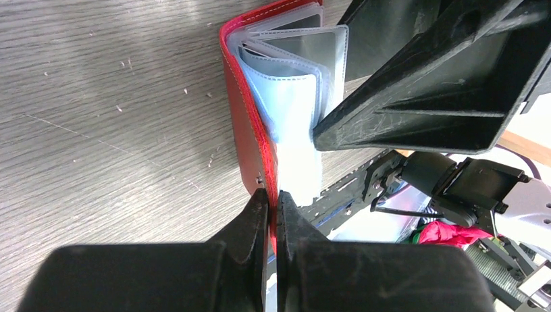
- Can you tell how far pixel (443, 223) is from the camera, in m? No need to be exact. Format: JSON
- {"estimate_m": 0.85}
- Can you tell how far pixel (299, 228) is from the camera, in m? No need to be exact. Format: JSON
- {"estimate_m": 0.09}
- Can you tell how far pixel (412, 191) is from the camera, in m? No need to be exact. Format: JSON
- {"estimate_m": 0.56}
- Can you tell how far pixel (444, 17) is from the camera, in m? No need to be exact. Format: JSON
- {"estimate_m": 0.10}
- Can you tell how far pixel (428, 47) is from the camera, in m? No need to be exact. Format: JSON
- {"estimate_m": 0.11}
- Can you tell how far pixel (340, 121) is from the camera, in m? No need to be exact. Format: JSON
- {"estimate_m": 0.13}
